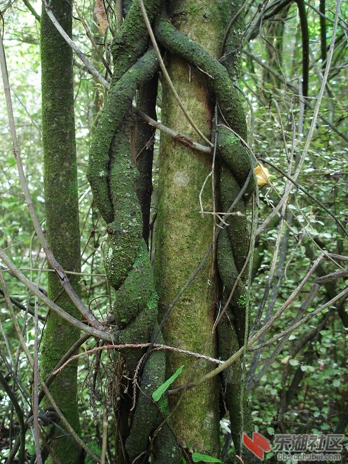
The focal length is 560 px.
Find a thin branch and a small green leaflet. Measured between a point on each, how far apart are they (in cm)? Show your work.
Thin branch: pixel (137, 347), depth ≈ 113.7 cm
Small green leaflet: pixel (166, 385), depth ≈ 109.3 cm
Offset in the image plane ≈ 8.8 cm
Depth offset = 113.7 - 109.3 = 4.4 cm
Total distance = √(offset in the image plane² + depth offset²) = √(8.8² + 4.4²) = 9.8 cm
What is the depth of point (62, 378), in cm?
149.8
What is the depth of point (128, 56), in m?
1.23
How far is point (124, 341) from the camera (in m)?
1.14
